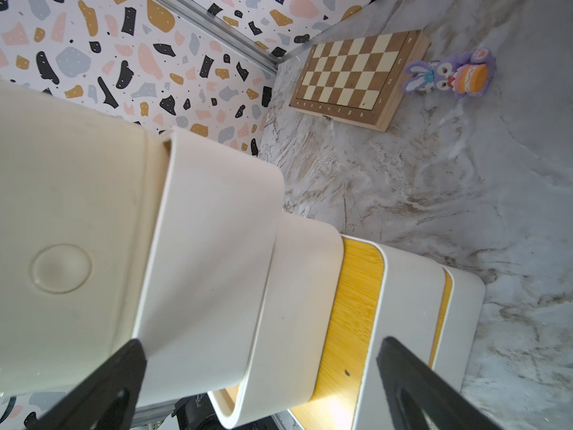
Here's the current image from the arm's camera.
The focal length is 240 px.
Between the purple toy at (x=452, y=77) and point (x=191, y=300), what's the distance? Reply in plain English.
It's about 34.3 centimetres.
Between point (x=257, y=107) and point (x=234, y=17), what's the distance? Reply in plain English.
It's about 21.2 centimetres.
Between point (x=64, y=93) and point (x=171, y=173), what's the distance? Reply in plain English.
It's about 61.7 centimetres.
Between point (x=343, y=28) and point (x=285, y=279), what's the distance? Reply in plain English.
It's about 53.0 centimetres.
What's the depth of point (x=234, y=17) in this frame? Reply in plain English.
57.6 centimetres from the camera.
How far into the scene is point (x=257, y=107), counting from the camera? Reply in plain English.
It's about 72.3 centimetres away.
